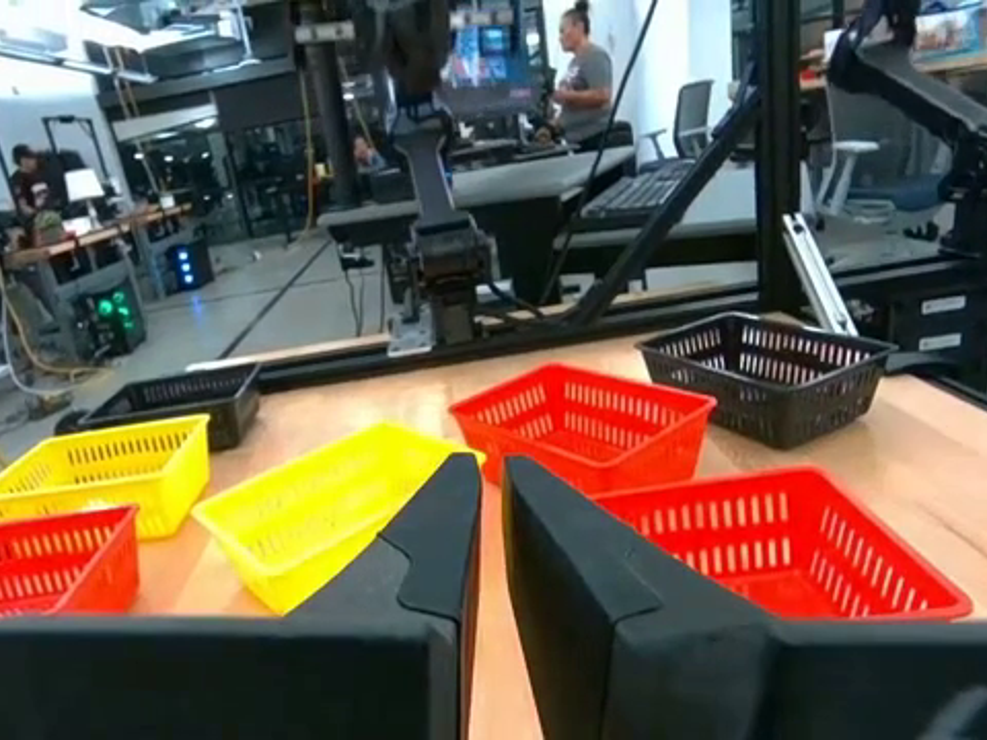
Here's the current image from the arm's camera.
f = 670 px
side-to-side offset of the yellow basket at (293, 523) from fingertips
My estimate is 0.099 m left.
Teleop check: in the wrist view, should I jog up or down to line up with the yellow basket at (293, 523), and how far?
Just 0.189 m down.
do i go right to grab the top red perforated plastic basket at (609, 430)? Answer yes or no.
yes
